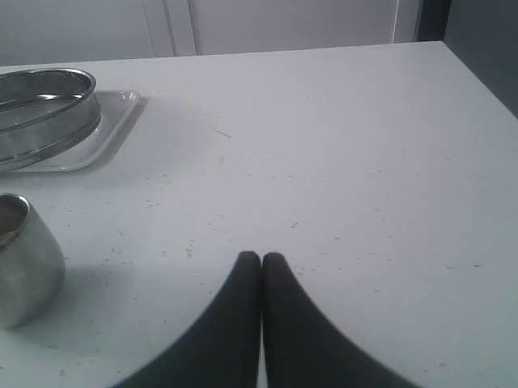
The cup at (31, 256) lies roughly nine inches from the fingertips.
